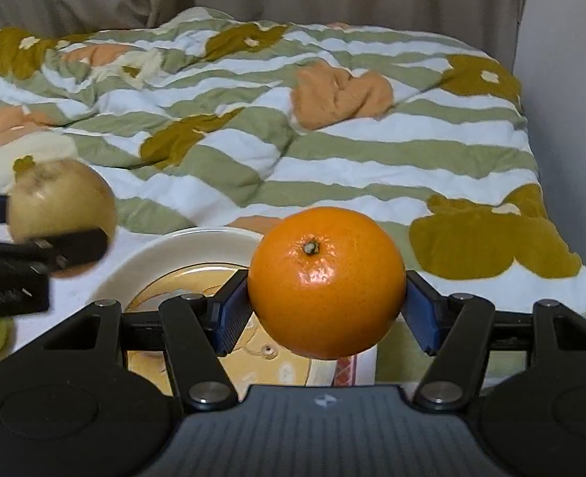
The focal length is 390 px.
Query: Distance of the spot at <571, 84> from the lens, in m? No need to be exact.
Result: 0.68 metres
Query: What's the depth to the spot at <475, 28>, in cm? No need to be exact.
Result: 109 centimetres
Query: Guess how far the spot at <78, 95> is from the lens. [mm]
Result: 886 millimetres
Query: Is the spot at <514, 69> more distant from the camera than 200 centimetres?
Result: no
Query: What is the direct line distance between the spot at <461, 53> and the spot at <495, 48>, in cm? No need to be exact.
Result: 24 centimetres
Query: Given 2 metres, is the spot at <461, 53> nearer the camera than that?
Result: yes
